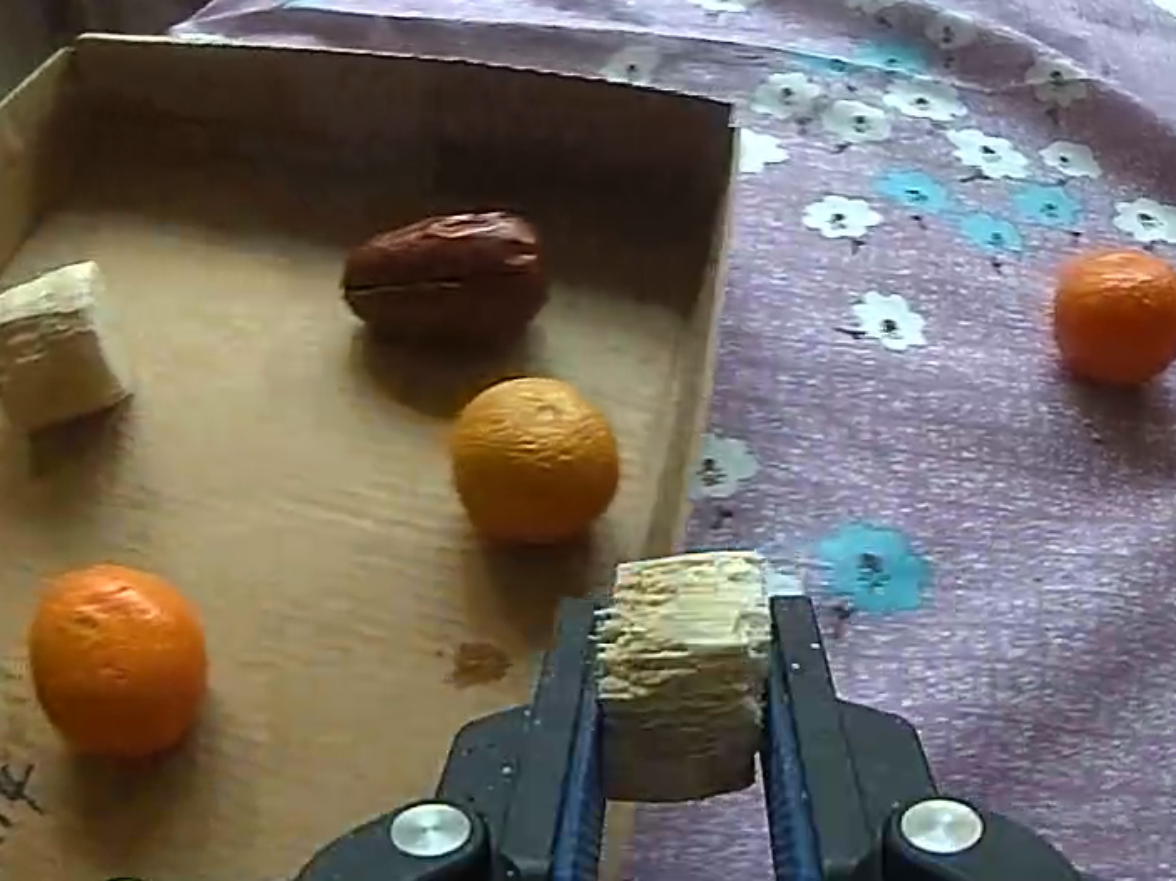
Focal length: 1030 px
Before grasping, the arm should get the pale block at (x=54, y=346) into the image centre. Should the camera yaw right or left? left
If the ribbed chunk at (x=685, y=672) slid into the pale block at (x=54, y=346), which way would the pale block at (x=54, y=346) get knocked from the camera's view, left or right? left
If a laser pointer's dot moved from the date at (x=447, y=274) to the ribbed chunk at (x=685, y=672) on a screen displaying this picture, would it travel left or right? right
Would the pale block at (x=54, y=346) need a longer hook than the ribbed chunk at (x=685, y=672) to pull it in to the camera? yes
